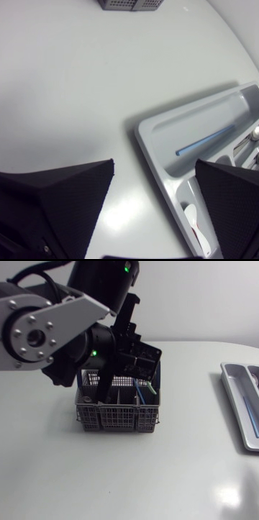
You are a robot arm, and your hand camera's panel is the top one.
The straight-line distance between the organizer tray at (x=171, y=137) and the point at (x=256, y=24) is 62.7 centimetres.
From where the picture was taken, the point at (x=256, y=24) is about 40.1 centimetres away.
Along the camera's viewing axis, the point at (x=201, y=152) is 24.7 centimetres out.
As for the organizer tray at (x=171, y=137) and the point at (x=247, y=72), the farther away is the point at (x=247, y=72).
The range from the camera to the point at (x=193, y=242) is 17.5 centimetres.
